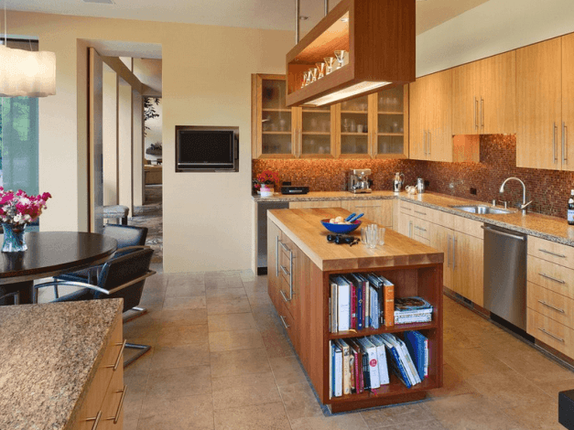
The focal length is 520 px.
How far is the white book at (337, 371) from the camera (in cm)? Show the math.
Opposite edges: (338, 345), (337, 396)
Real size ≈ 29.2 cm
Size in pixels = √((338 − 337)² + (396 − 345)²) = 51 px
Depth = focal length × real size / size in pixels = 520 × 29.2 / 51 = 297.7 cm
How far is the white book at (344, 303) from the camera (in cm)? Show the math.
Opposite edges: (344, 278), (344, 331)
Real size ≈ 30.3 cm
Size in pixels = 331 − 278 = 53 px
Depth = focal length × real size / size in pixels = 520 × 30.3 / 53 = 297.3 cm
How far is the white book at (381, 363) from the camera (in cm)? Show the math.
Opposite edges: (375, 335), (385, 384)
Real size ≈ 29.3 cm
Size in pixels = √((385 − 375)² + (384 − 335)²) = 50 px
Depth = focal length × real size / size in pixels = 520 × 29.3 / 50 = 304.7 cm
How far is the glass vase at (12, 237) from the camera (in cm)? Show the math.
Opposite edges: (11, 223), (11, 252)
Real size ≈ 19.9 cm
Size in pixels = 252 − 223 = 29 px
Depth = focal length × real size / size in pixels = 520 × 19.9 / 29 = 356.8 cm
